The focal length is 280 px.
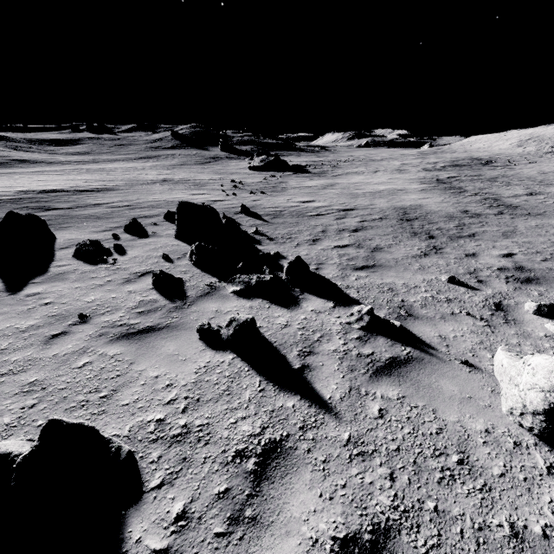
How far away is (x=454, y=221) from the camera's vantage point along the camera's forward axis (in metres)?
12.9

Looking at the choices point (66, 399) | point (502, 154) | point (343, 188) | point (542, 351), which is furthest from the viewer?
point (502, 154)

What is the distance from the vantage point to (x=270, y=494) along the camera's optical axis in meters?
2.51

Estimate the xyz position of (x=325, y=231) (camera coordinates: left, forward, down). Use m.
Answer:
(-2.00, 11.35, -1.86)

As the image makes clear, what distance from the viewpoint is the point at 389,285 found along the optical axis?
22.2ft

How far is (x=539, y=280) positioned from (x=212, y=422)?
859 centimetres

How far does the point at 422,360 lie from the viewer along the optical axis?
4238 mm

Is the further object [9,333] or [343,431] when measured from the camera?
[9,333]

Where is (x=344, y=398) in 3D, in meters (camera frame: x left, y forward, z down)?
(-0.86, 3.54, 1.55)

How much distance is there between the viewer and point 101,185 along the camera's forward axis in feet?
74.5

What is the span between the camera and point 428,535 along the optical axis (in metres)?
2.27

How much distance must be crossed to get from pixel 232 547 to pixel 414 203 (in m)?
18.1

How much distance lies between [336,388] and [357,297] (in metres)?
2.84

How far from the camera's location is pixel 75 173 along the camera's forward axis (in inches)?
1203

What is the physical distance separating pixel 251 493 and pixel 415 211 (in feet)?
50.6

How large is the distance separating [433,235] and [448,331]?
7196mm

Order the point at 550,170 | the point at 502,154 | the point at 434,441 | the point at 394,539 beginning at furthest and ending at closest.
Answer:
the point at 502,154 → the point at 550,170 → the point at 434,441 → the point at 394,539

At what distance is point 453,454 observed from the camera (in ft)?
9.48

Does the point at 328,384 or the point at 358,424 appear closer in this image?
the point at 358,424

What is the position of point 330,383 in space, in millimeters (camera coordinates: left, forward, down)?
(-726, 3775, 1445)

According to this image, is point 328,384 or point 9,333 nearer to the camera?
point 328,384

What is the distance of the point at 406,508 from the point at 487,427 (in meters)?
1.54

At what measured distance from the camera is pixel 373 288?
6.57m
